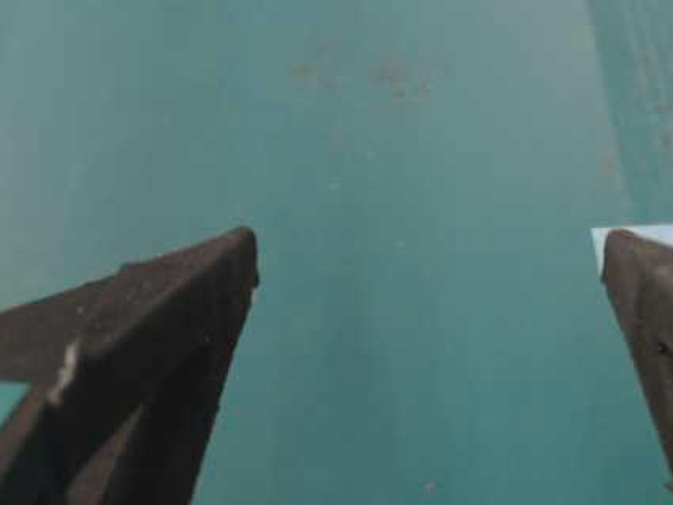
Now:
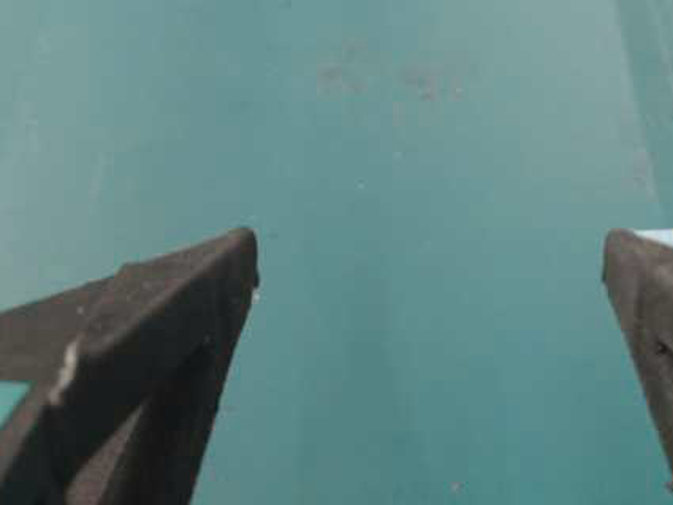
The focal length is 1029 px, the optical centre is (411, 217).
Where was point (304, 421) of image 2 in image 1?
[284, 424]
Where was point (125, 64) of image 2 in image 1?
[99, 63]
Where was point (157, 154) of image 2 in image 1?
[133, 156]
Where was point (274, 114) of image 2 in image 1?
[249, 114]
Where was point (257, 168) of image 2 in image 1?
[233, 169]
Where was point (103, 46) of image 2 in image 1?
[76, 46]
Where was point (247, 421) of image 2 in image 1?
[228, 426]
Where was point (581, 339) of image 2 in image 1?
[553, 337]
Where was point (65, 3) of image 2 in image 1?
[37, 1]
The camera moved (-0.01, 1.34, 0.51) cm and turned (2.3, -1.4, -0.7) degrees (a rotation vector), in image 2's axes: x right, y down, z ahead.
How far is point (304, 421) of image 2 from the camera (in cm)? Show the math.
In image 1: (284, 424)
Lens distortion: small
Corrected for the turn = (284, 424) rotated by (-2.3, 1.4, 0.7) degrees = (306, 465)
Disparity in y = 465 − 421 = 44 px
Pixels from centre = 465 − 217 = 248 px
Depth = (focal length × move down − pixels from centre × move ahead) / disparity = (1029 × 1.34 − 248 × 0.51) / 44 = (1378.86 − 126.48) / 44 = 1252.38 / 44 = 28.5 cm
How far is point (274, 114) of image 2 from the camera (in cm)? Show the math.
In image 1: (249, 114)
Lens distortion: small
Corrected for the turn = (249, 114) rotated by (-2.3, 1.4, 0.7) degrees = (276, 154)
Disparity in y = 154 − 114 = 40 px
Pixels from centre = 154 − 217 = -63 px
Depth = (focal length × move down − pixels from centre × move ahead) / disparity = (1029 × 1.34 − (-63) × 0.51) / 40 = (1378.86 − (-32.13)) / 40 = 1410.99 / 40 = 35.3 cm
